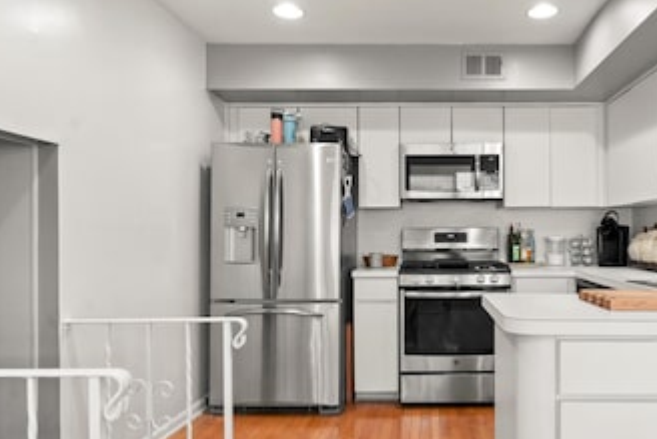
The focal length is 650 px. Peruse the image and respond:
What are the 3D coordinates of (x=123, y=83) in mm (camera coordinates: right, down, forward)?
(-972, -657, 3353)

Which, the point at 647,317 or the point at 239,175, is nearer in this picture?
the point at 647,317

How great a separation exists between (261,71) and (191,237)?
3.92ft

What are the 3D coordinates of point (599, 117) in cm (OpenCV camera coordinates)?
(200, -75, 459)

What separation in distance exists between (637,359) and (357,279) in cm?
282

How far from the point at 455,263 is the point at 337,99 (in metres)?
1.46

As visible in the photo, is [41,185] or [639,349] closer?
[639,349]

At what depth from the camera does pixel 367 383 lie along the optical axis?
14.5 feet

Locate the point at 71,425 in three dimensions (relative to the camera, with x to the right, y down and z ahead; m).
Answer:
(-1.05, 0.86, 2.90)

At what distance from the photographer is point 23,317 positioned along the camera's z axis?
2767 mm

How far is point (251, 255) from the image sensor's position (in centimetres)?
424

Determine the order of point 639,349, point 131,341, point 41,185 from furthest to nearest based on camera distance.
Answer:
point 131,341 > point 41,185 > point 639,349

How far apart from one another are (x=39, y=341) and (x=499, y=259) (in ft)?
10.6

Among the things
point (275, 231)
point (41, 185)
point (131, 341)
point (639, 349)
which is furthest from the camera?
point (275, 231)

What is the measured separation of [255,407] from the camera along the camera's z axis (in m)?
4.27

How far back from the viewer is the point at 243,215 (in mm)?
4243

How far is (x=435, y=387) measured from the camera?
4248 millimetres

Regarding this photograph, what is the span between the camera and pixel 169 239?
12.7 feet

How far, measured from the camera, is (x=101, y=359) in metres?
3.08

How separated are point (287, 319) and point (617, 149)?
2502mm

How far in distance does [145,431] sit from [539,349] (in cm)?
249

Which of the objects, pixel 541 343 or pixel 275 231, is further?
pixel 275 231

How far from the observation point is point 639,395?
1.66 metres
